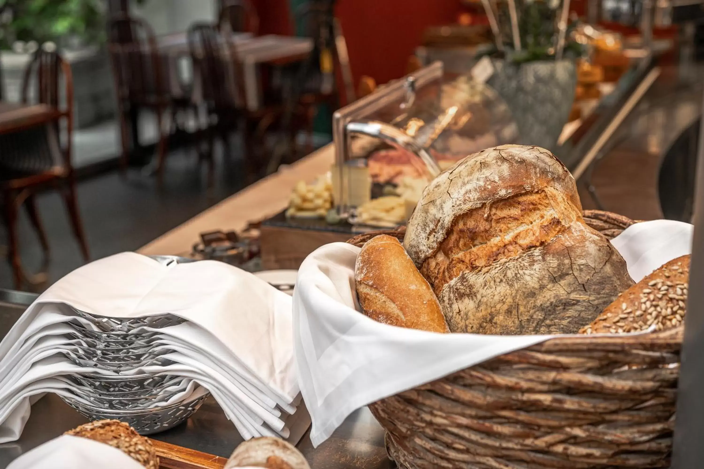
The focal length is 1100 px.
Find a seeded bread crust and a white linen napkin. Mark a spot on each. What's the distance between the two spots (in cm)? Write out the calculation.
Seeded bread crust: pixel (648, 302), depth ≈ 114.1 cm
White linen napkin: pixel (392, 352), depth ≈ 112.3 cm
Gap in the image plane ≈ 27.1 cm
Depth gap = 114.1 − 112.3 = 1.8 cm
Total distance = √(gap in the image plane² + depth gap²) = √(27.1² + 1.8²) = 27.2 cm
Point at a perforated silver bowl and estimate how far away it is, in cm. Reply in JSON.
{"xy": [142, 416], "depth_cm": 130.9}
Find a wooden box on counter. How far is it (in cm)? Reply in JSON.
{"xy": [297, 240], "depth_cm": 214.3}
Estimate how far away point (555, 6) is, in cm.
265.1
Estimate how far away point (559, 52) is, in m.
2.688
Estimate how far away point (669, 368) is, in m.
1.067
